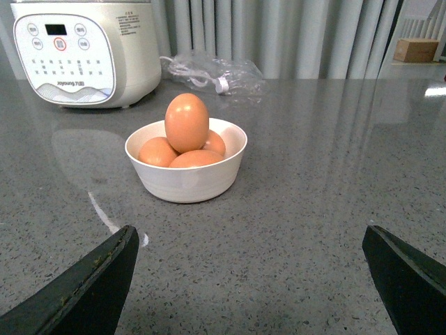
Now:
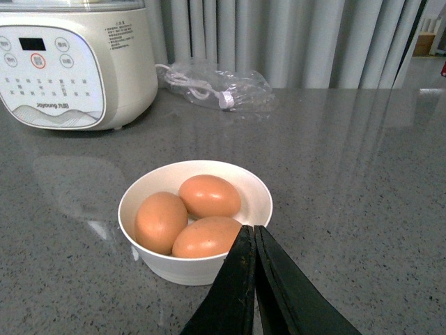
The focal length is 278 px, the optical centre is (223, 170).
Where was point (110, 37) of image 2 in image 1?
[120, 24]
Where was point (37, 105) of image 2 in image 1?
[58, 83]
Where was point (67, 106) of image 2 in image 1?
[82, 84]
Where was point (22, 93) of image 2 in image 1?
[45, 72]
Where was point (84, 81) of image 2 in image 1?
[98, 61]
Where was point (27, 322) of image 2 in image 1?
[55, 223]
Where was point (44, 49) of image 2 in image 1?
[65, 33]
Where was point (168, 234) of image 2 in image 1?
[163, 162]
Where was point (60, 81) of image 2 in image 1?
[78, 61]
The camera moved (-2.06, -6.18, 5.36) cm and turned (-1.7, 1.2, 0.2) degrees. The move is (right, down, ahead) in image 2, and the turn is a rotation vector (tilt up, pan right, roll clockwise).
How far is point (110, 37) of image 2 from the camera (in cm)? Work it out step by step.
In image 1: (120, 24)
Lens distortion: small
Corrected for the turn = (120, 24) rotated by (1.7, -1.2, -0.2) degrees = (111, 12)
Disparity in y = 12 - 37 = -25 px
Pixels from centre = 12 - 170 = -158 px
Depth = (focal length * move down - pixels from centre * move ahead) / disparity = (278 * (-6.18) - (-158) * 5.36) / (-25) = (-1718.04 - (-846.88)) / (-25) = -871.16 / (-25) = 34.8 cm
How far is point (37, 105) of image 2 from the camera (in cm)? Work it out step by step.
In image 1: (58, 83)
Lens distortion: small
Corrected for the turn = (58, 83) rotated by (1.7, -1.2, -0.2) degrees = (48, 73)
Disparity in y = 73 - 105 = -32 px
Pixels from centre = 73 - 170 = -97 px
Depth = (focal length * move down - pixels from centre * move ahead) / disparity = (278 * (-6.18) - (-97) * 5.36) / (-32) = (-1718.04 - (-519.92)) / (-32) = -1198.12 / (-32) = 37.4 cm
